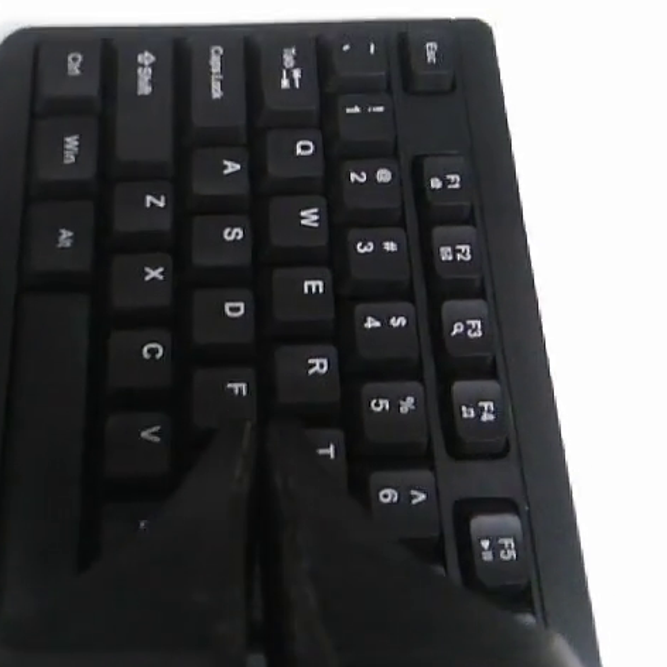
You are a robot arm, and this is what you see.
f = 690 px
The approach-axis offset between the TCP and the keyboard at (259, 222) is 6.9 cm.
The key at (143, 106) lies roughly 10.9 cm from the fingertips.
